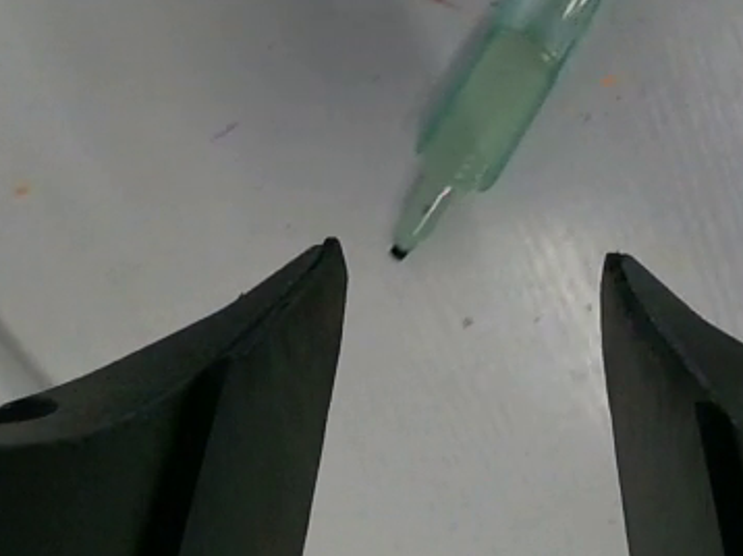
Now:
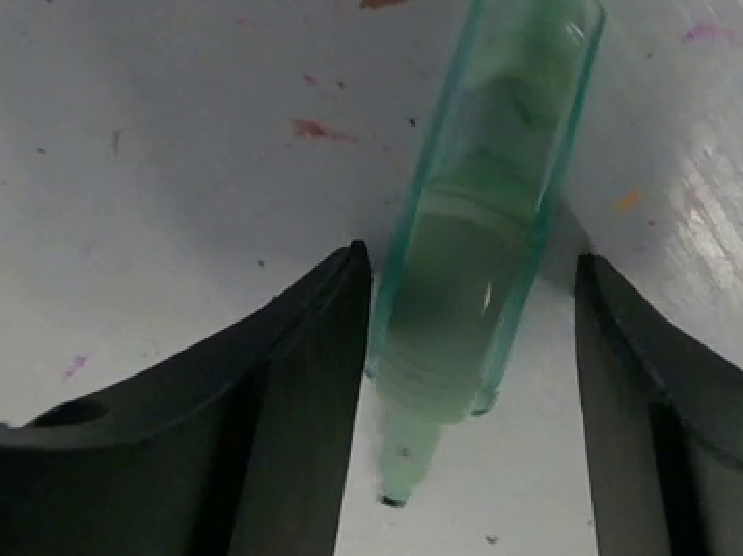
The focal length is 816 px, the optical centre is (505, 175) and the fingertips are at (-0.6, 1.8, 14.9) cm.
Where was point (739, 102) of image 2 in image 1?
[681, 31]
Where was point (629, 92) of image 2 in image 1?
[622, 12]
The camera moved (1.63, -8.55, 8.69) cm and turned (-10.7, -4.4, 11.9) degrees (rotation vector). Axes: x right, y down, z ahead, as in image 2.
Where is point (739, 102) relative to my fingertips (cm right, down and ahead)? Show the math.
In image 1: (681, 31)
Lens distortion: small
Corrected for the turn = (681, 31) rotated by (10.7, 4.4, -11.9) degrees = (707, -180)
Disparity in y = -180 - 102 = -282 px
Pixels from centre = -180 - 175 = -355 px
Depth = (focal length * move down - pixels from centre * move ahead) / disparity = (816 * (-8.55) - (-355) * 8.69) / (-282) = (-6976.8 - (-3084.95)) / (-282) = -3891.85 / (-282) = 13.8 cm
Right of the camera = (x - centre x) * depth / focal length = (739 - 505) * 13.8 / 816 = 4.0 cm
Down from the camera = (y - centre y) * depth / focal length = (102 - 175) * 13.8 / 816 = -1.2 cm
From the fingertips = (right, down, depth) - fingertips = (4.0, -1.2, 13.8) - (-0.6, 1.8, 14.9) = (4.6, -3.0, -1.1) cm
Would the fingertips close on that exact spot? no
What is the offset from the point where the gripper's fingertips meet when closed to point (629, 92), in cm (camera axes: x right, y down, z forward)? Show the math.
In image 1: (622, 12)
Lens distortion: small
Corrected for the turn = (622, 12) rotated by (10.7, 4.4, -11.9) degrees = (640, -187)
Disparity in y = -187 - 92 = -279 px
Pixels from centre = -187 - 175 = -362 px
Depth = (focal length * move down - pixels from centre * move ahead) / disparity = (816 * (-8.55) - (-362) * 8.69) / (-279) = (-6976.8 - (-3145.78)) / (-279) = -3831.02 / (-279) = 13.7 cm
Right of the camera = (x - centre x) * depth / focal length = (629 - 505) * 13.7 / 816 = 2.1 cm
Down from the camera = (y - centre y) * depth / focal length = (92 - 175) * 13.7 / 816 = -1.4 cm
From the fingertips = (right, down, depth) - fingertips = (2.1, -1.4, 13.7) - (-0.6, 1.8, 14.9) = (2.7, -3.2, -1.2) cm
Would the fingertips close on that exact spot? no
